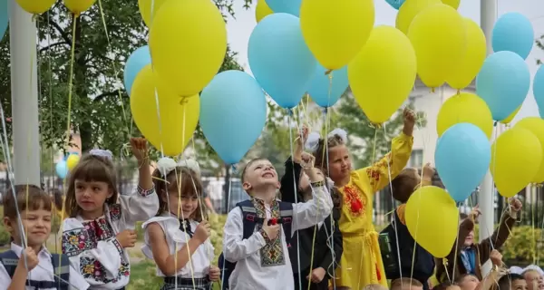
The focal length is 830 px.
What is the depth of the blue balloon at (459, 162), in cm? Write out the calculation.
Opposite edges: (462, 122), (462, 201)
Real span ~ 38.7 cm
Span in the image = 201 - 122 = 79 px
Distance from the camera = focal length * real span / span in the image = 830 * 38.7 / 79 = 406.6 cm
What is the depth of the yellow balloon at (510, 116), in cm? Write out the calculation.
Opposite edges: (500, 123), (522, 105)
Real span ~ 16.5 cm
Span in the image = sqrt((522 - 500)**2 + (123 - 105)**2) = 28 px
Distance from the camera = focal length * real span / span in the image = 830 * 16.5 / 28 = 489.1 cm
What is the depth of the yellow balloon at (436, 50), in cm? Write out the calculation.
Opposite edges: (436, 3), (436, 87)
Real span ~ 39.4 cm
Span in the image = 87 - 3 = 84 px
Distance from the camera = focal length * real span / span in the image = 830 * 39.4 / 84 = 389.3 cm
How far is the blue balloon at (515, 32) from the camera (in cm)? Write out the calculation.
Opposite edges: (523, 14), (523, 59)
Real span ~ 26.8 cm
Span in the image = 59 - 14 = 45 px
Distance from the camera = focal length * real span / span in the image = 830 * 26.8 / 45 = 494.3 cm
